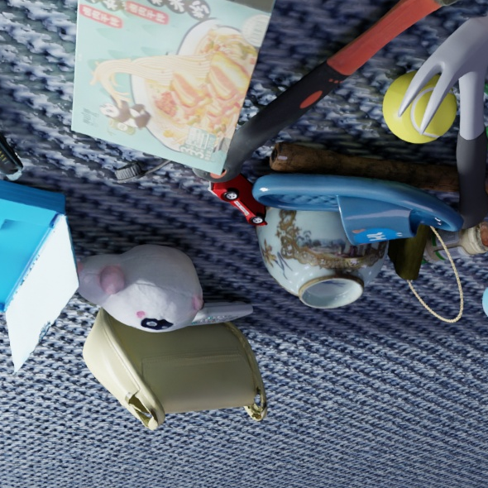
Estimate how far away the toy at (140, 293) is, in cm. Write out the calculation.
Opposite edges: (78, 288), (201, 288)
Actual span ~ 14.3 cm
Span in the image = 201 - 78 = 123 px
Focal length ~ 760 px
Depth = focal length * actual span / span in the image = 760 * 14.3 / 123 = 88.4 cm
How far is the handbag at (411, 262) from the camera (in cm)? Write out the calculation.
Opposite edges: (410, 237), (455, 322)
Actual span ~ 10.2 cm
Span in the image = sqrt((455 - 410)**2 + (322 - 237)**2) = 96 px
Depth = focal length * actual span / span in the image = 760 * 10.2 / 96 = 80.7 cm
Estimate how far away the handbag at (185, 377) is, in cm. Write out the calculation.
Opposite edges: (87, 366), (263, 383)
Actual span ~ 23.6 cm
Span in the image = sqrt((263 - 87)**2 + (383 - 366)**2) = 177 px
Depth = focal length * actual span / span in the image = 760 * 23.6 / 177 = 101.3 cm
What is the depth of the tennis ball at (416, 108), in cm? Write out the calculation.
Opposite edges: (382, 109), (457, 108)
Actual span ~ 6.8 cm
Span in the image = sqrt((457 - 382)**2 + (109 - 108)**2) = 75 px
Depth = focal length * actual span / span in the image = 760 * 6.8 / 75 = 68.9 cm
